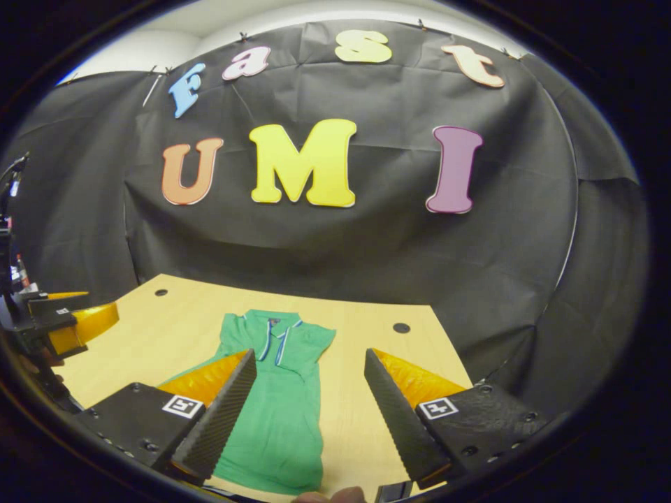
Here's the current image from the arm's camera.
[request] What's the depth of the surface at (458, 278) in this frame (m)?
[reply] 0.680m
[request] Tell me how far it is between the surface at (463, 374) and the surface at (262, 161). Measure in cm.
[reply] 92.3cm
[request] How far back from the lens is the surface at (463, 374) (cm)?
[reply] 41.2cm
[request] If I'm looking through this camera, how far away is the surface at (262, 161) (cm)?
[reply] 65.5cm
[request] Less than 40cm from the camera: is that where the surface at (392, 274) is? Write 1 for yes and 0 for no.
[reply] 0
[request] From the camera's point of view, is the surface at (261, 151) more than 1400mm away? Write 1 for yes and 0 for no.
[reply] 0
